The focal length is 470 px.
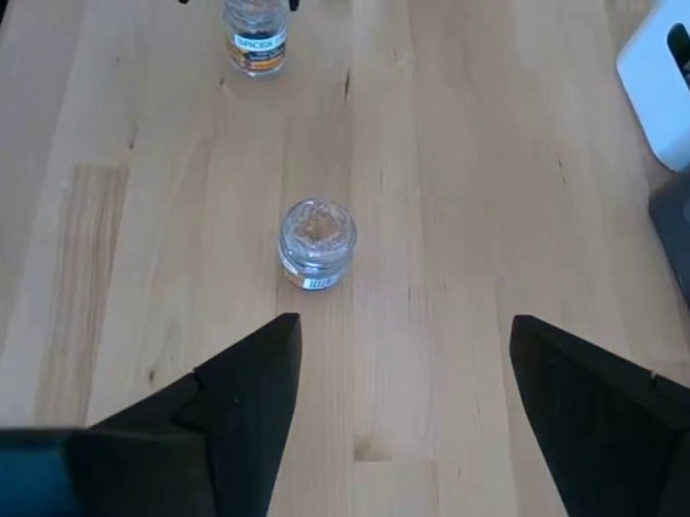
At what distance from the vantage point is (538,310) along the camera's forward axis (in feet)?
0.996

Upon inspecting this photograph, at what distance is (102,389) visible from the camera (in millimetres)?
254

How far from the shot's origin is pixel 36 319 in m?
0.261

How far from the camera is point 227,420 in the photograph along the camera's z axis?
65 millimetres

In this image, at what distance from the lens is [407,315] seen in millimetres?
290

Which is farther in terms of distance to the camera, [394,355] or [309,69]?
[309,69]

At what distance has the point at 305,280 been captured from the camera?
266mm

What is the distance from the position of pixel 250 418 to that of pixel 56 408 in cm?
22.7

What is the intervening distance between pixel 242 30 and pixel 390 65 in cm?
11.5

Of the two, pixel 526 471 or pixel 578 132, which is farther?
pixel 578 132

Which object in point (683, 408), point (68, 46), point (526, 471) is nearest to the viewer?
point (683, 408)

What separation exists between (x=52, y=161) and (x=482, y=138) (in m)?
0.288

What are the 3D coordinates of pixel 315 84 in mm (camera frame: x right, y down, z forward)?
(-21, -126, 338)

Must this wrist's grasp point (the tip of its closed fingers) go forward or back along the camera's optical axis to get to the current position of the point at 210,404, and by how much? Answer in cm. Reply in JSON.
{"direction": "back", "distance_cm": 4.3}

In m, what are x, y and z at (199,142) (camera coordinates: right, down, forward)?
(-0.095, -0.076, 0.310)

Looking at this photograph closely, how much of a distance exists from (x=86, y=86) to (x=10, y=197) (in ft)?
0.286

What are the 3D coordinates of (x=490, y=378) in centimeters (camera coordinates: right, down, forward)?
(9.1, 7.4, 28.5)

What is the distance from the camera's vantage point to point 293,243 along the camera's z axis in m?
0.240

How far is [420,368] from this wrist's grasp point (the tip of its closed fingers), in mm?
181

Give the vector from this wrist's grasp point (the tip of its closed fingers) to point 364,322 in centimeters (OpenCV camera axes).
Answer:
(-0.3, 2.1, 17.7)

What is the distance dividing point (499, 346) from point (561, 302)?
57 mm

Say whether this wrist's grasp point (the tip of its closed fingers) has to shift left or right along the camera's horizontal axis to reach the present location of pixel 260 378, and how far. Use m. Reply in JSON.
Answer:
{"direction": "left", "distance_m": 0.029}

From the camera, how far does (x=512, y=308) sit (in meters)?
0.302

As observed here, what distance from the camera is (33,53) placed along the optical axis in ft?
1.035

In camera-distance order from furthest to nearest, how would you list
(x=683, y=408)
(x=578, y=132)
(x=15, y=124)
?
(x=578, y=132)
(x=15, y=124)
(x=683, y=408)

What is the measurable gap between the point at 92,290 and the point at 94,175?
0.241ft
